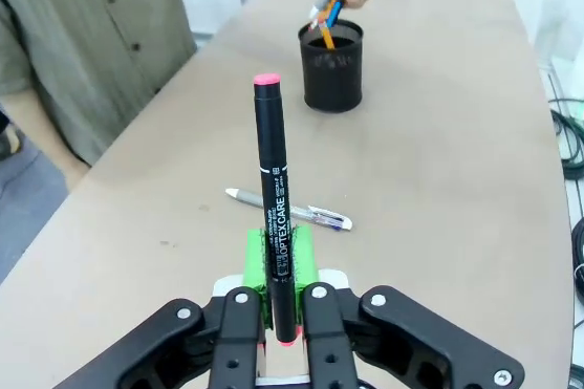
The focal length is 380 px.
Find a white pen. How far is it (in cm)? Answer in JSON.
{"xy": [314, 215], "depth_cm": 37.7}
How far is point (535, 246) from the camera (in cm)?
31.0
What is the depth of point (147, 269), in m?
0.362
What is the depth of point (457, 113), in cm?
45.8
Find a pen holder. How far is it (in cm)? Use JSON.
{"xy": [332, 71], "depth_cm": 44.7}
